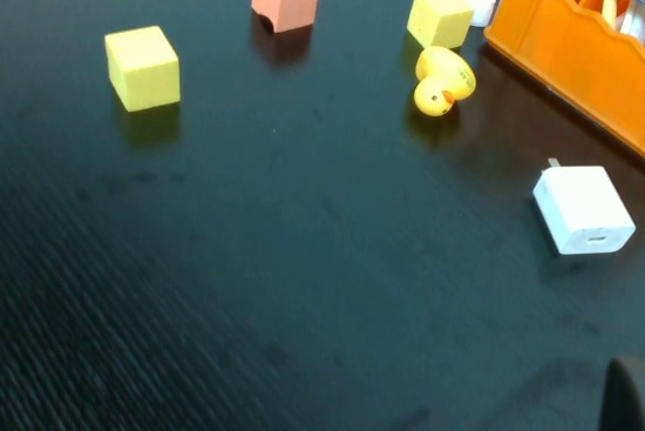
is the white charger thinner than 0.02 m across
No.
I want to know how far the white charger is from the camera. [m]
Roughly 0.463 m.
